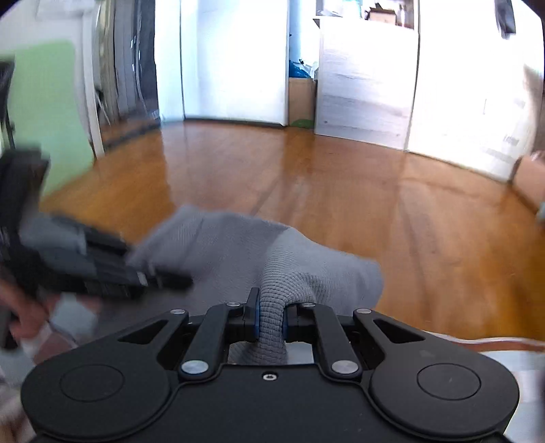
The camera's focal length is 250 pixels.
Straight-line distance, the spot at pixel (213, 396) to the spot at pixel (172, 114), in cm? Close to 180.0 cm.
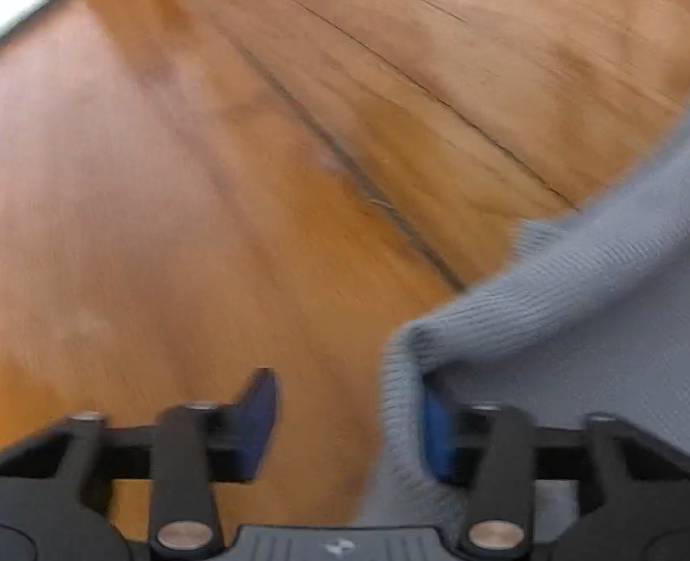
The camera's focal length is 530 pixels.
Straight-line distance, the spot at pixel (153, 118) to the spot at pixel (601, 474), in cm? Close to 37.7 cm.
